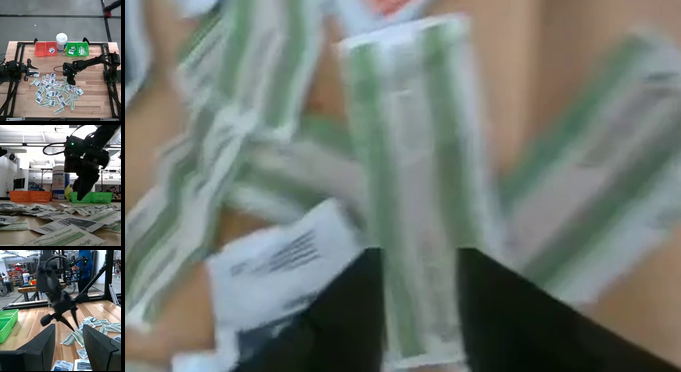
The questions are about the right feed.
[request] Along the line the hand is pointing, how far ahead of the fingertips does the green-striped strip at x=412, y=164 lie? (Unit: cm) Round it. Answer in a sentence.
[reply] Only counting the approach direction, the green-striped strip at x=412, y=164 is forward of the fingertip plane by 4 centimeters.
